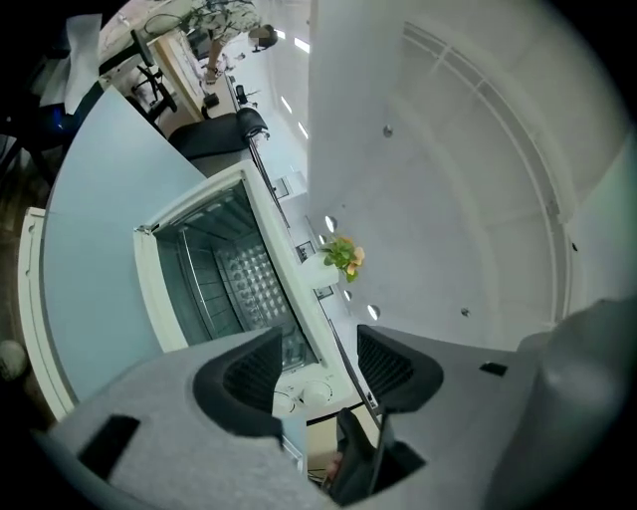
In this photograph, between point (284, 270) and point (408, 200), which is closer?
point (284, 270)

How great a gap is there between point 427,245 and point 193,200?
351.1cm

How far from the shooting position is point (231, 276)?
0.42m

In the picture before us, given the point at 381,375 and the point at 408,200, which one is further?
the point at 408,200

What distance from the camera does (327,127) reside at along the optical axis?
2.50m

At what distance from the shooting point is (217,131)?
676 mm

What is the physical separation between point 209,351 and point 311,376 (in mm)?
189

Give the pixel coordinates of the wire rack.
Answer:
(204, 289)

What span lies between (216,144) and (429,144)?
9.384ft

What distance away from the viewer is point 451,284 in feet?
7.72

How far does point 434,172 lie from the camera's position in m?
1.95

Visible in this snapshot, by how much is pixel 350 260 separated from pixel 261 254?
10.76 inches

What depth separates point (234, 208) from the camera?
0.28m

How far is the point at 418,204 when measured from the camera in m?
2.52

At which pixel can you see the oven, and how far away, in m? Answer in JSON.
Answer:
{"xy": [233, 263], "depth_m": 0.435}

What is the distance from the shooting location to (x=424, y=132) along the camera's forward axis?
5.571ft

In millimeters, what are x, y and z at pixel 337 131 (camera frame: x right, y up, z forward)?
(422, 2453, 2527)

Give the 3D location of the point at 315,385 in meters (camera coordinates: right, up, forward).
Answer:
(-0.003, -0.192, 0.175)

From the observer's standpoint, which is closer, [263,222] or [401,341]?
[401,341]
